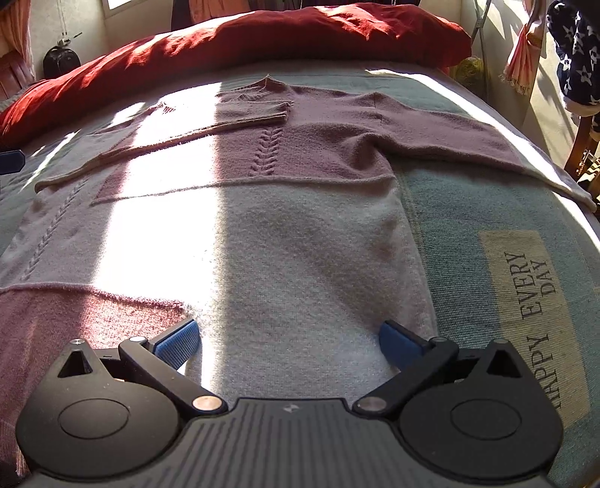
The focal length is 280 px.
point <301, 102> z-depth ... 0.332 metres
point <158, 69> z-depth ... 0.528 metres
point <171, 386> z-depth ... 0.062 metres
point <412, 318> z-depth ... 0.137 metres
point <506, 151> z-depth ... 0.247 metres
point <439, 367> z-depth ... 0.067 metres
